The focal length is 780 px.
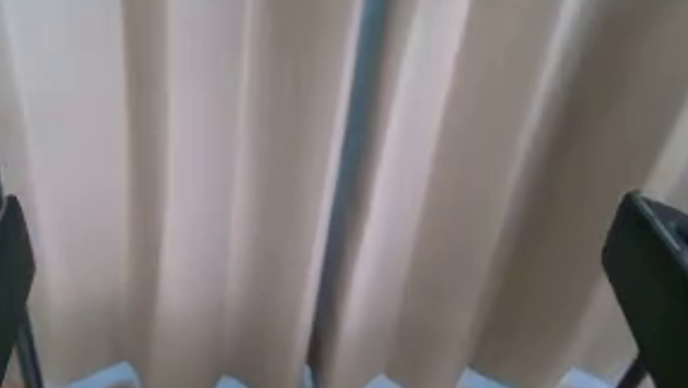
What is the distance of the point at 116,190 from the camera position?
1.028 meters

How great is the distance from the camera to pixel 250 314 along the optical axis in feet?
4.022

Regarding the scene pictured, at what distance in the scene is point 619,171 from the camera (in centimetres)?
106.6

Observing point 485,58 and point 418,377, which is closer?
point 485,58

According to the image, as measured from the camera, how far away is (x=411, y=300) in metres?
1.239

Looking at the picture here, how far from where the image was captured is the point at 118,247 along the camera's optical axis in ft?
3.634

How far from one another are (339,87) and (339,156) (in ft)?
0.362

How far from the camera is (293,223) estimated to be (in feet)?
3.443

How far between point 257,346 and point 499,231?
17.21 inches

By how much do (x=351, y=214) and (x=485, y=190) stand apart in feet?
0.573

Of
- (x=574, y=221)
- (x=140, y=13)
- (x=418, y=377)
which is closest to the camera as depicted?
(x=140, y=13)

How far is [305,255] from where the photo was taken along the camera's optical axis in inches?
42.03

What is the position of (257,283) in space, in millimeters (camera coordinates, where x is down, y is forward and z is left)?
(134, 1175, 130)

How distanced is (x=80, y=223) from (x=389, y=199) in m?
0.419

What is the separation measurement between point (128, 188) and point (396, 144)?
35.6 centimetres

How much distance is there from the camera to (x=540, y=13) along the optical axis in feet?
2.861

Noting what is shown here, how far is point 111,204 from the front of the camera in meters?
1.047

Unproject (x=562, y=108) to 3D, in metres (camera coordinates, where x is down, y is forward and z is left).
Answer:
(-0.105, 1.027, -0.270)

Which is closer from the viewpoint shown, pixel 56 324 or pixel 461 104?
pixel 461 104

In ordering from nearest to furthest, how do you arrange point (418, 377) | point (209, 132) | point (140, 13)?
point (140, 13)
point (209, 132)
point (418, 377)

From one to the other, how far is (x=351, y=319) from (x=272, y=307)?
0.395 feet

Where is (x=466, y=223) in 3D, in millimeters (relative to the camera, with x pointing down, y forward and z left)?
(41, 1088, -163)

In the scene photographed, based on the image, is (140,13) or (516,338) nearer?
(140,13)
